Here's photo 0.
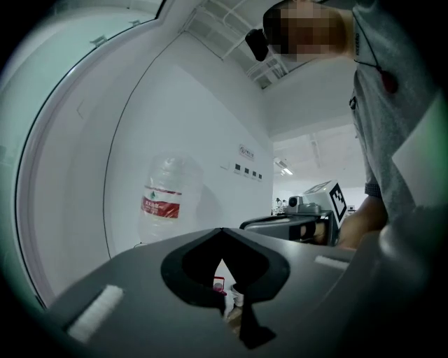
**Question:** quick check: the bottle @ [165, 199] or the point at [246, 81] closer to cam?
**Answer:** the bottle @ [165, 199]

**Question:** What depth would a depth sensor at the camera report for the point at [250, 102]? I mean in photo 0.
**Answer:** around 139.9 cm

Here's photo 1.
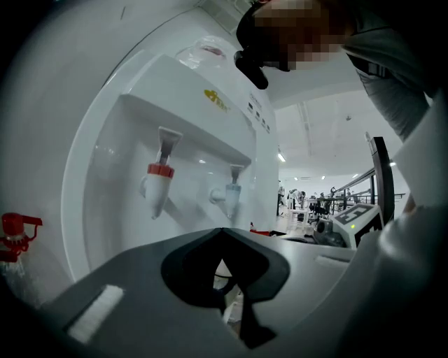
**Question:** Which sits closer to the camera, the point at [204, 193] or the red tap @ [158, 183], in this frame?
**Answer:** the red tap @ [158, 183]

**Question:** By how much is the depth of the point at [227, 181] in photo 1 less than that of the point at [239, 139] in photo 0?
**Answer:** 87.1 cm

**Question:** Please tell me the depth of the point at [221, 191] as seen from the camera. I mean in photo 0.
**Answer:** around 84.6 cm

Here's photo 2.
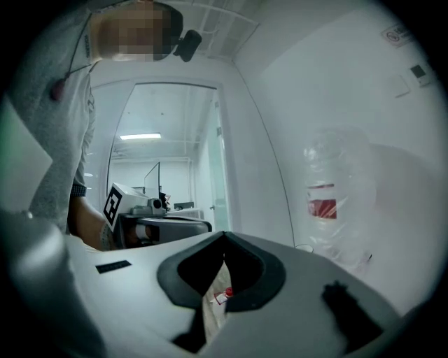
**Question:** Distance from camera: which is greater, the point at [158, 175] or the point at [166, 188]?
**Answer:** the point at [166, 188]

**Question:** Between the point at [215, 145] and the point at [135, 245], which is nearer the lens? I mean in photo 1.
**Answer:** the point at [135, 245]

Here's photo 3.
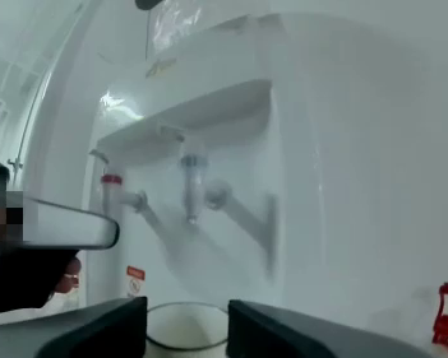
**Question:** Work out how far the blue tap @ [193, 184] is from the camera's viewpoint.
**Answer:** around 14.2 cm

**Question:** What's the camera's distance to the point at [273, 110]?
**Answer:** around 15.7 cm

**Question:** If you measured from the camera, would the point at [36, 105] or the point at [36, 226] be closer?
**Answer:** the point at [36, 226]

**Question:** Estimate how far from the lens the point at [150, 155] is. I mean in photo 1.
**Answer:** around 11.2 cm

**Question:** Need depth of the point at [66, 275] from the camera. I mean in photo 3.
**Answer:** around 10.4 cm

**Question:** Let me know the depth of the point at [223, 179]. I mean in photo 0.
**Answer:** around 87.6 cm

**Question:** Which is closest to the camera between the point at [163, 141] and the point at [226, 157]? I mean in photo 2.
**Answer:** the point at [226, 157]

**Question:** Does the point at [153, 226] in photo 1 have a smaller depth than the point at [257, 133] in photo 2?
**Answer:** yes

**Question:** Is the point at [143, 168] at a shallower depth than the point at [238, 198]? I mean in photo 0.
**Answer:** yes

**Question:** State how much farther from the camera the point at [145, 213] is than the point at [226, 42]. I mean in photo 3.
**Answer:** around 3.0 cm

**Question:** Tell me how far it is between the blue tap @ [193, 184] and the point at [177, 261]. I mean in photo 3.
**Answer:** around 9.3 cm

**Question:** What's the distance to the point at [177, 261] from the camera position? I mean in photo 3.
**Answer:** around 18.1 cm

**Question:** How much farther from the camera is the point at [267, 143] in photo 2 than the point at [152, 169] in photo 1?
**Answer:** 68.5 cm

